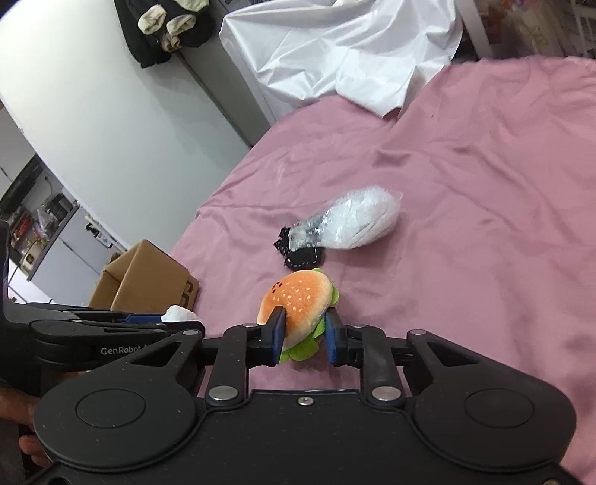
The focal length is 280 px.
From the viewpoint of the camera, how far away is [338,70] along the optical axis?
535 millimetres

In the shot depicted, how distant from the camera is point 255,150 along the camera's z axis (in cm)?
58.4

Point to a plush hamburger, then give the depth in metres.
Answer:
[298,301], 0.144 metres

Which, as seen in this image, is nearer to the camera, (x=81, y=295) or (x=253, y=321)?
(x=253, y=321)

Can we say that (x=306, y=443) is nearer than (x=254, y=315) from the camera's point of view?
Yes

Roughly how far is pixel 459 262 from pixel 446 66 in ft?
1.239

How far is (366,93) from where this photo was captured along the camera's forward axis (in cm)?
41.4

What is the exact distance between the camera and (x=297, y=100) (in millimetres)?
591

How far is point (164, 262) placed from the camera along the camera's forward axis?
30.2cm

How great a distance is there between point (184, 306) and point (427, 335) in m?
0.293

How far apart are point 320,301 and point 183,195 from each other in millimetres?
1460

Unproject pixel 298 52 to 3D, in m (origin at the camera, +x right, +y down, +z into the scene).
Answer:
(-0.018, -0.503, 0.595)

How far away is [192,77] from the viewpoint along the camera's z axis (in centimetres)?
131.4

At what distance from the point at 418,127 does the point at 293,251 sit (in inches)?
8.22

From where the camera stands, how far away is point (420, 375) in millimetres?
70

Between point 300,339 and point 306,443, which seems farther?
point 300,339

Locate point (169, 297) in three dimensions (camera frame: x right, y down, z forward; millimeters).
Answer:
(-156, 60, 291)

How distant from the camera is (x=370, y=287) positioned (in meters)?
0.190
